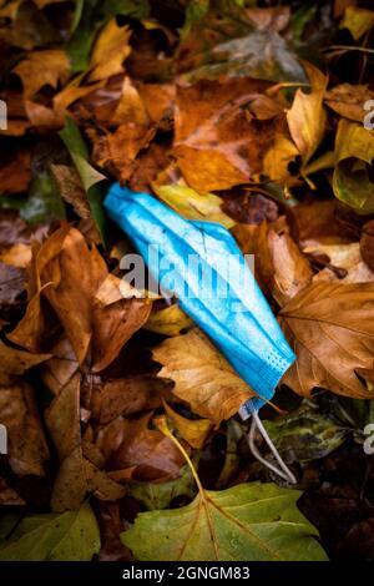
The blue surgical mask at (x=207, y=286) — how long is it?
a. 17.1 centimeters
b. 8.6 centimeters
a
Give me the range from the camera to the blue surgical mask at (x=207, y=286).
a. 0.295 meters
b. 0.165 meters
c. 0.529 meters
c
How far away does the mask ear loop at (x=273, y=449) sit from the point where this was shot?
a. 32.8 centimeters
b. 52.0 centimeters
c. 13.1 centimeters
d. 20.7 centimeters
b
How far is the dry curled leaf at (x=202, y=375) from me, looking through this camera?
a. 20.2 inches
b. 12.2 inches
a
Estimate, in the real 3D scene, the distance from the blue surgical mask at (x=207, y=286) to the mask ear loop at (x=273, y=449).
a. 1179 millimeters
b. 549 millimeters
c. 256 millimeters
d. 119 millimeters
d
